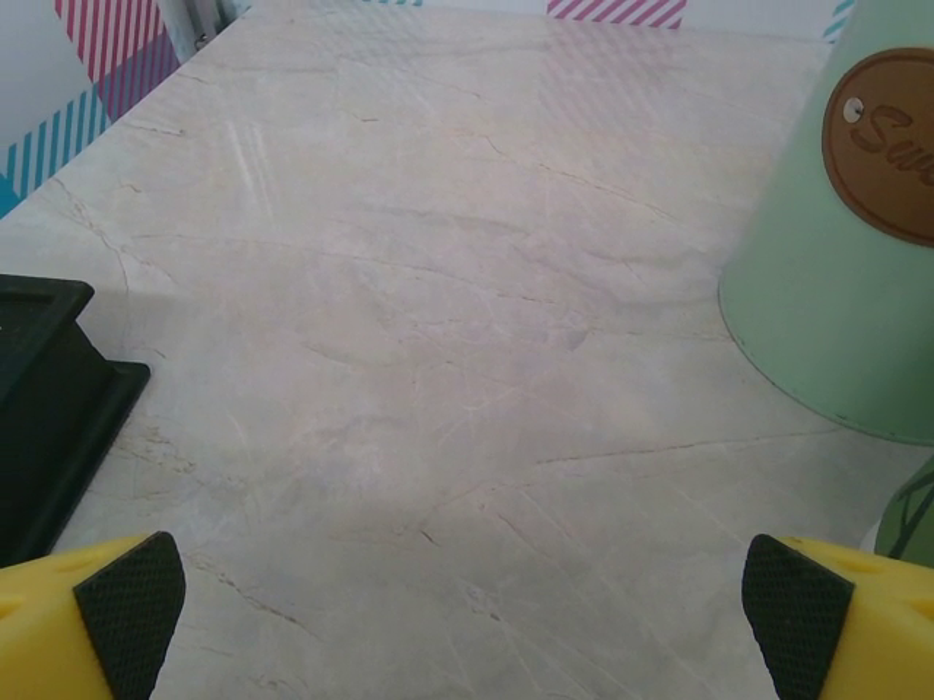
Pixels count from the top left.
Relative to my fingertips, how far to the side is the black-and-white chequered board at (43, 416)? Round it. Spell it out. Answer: left twelve centimetres
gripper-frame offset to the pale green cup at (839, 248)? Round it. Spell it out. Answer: right ten centimetres, up three centimetres and forward eight centimetres
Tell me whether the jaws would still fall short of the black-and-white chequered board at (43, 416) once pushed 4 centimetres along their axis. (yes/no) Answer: yes
